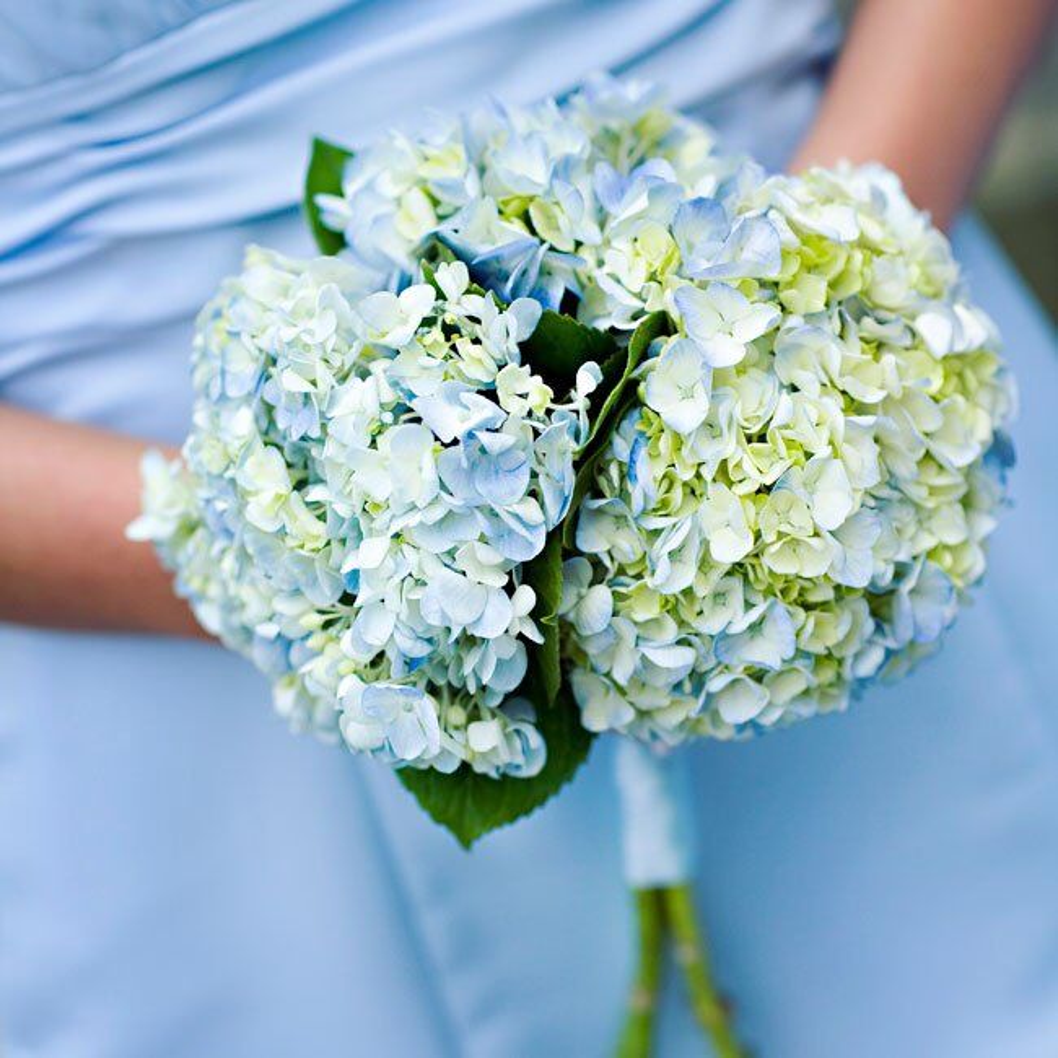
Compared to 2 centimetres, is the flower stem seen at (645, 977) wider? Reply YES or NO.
NO.
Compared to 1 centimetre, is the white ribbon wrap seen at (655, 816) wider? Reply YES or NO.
YES.
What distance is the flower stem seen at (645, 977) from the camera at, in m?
0.751 metres.
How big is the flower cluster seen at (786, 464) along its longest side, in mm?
168 millimetres.
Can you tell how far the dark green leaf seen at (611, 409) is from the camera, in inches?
21.6 inches.
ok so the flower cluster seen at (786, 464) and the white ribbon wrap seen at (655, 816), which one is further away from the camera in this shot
The white ribbon wrap.
